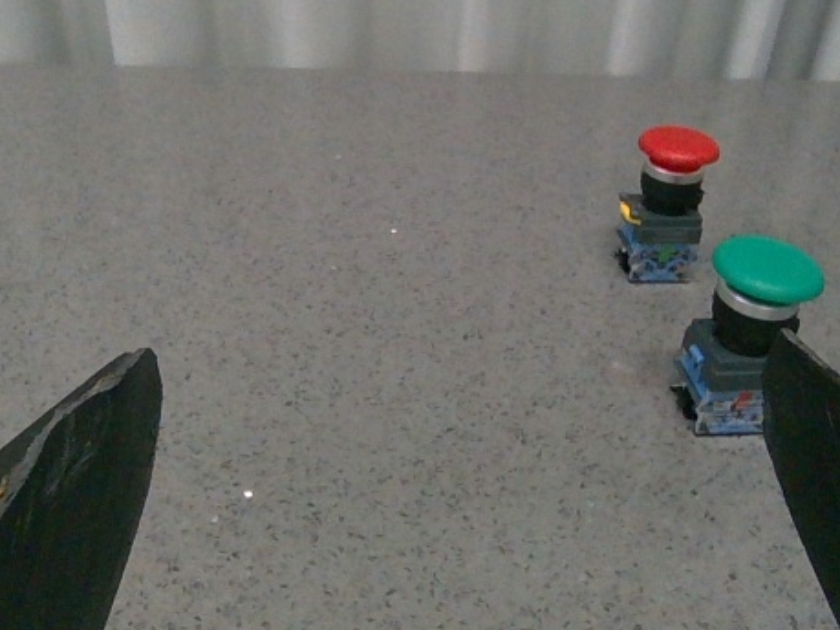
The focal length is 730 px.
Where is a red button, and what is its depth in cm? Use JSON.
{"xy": [678, 147], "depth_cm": 35.3}
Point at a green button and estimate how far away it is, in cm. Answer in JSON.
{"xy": [775, 273], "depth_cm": 25.8}
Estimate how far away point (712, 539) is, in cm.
24.8
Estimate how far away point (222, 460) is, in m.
0.28
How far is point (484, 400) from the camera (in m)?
0.31
